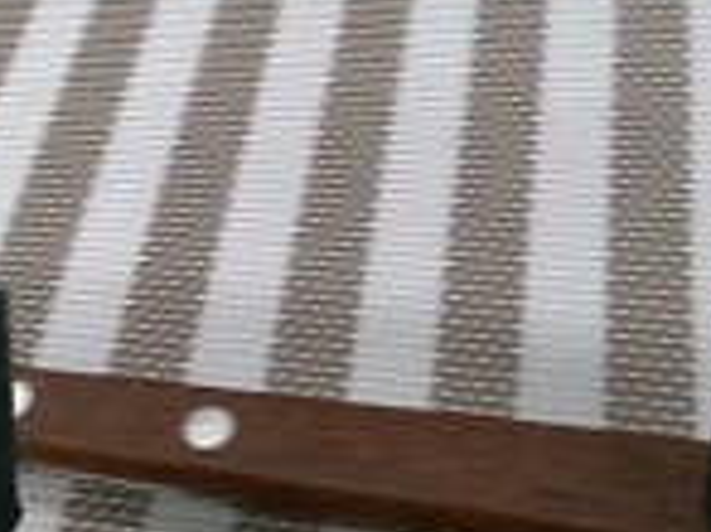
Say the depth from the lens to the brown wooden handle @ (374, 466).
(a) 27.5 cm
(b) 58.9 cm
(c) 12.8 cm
c
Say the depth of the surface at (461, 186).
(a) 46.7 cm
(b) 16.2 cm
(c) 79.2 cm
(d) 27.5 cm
b
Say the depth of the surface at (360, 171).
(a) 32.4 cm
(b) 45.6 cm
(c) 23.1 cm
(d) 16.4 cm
d
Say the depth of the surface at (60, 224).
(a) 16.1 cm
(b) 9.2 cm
a
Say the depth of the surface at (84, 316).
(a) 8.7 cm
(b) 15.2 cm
b
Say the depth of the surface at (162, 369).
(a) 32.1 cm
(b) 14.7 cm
b
